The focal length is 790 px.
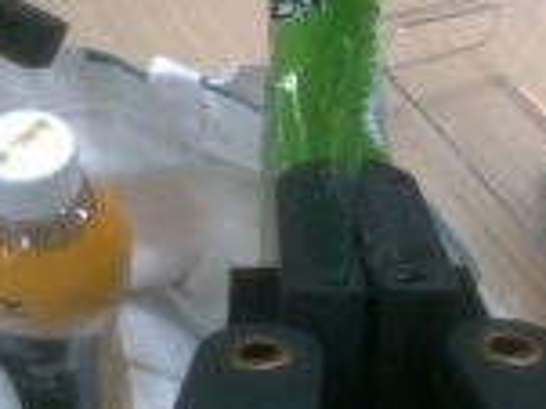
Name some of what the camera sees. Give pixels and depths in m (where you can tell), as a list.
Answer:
- bottle [30,262]: 0.236 m
- packet [327,41]

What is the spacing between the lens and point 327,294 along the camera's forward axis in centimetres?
7.9

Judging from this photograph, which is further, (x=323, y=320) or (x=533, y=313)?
(x=533, y=313)

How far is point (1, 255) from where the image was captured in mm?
235

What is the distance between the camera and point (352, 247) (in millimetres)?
88

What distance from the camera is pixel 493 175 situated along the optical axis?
477 millimetres

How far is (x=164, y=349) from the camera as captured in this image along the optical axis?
1.221 feet

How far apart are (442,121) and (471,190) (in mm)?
59

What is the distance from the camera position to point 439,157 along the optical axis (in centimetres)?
47.7

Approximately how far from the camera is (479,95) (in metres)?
0.524

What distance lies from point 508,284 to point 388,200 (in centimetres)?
34.4

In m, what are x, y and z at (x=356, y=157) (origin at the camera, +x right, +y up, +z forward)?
(0.012, 0.007, 0.116)

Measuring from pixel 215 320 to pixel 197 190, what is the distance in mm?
63

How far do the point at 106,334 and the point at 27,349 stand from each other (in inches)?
1.19

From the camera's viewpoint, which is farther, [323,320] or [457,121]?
[457,121]

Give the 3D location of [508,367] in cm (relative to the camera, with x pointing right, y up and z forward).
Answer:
(2.1, -1.4, 7.0)

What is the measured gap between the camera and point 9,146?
222 millimetres

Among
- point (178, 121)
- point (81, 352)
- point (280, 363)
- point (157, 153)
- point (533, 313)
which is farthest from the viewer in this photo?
point (533, 313)
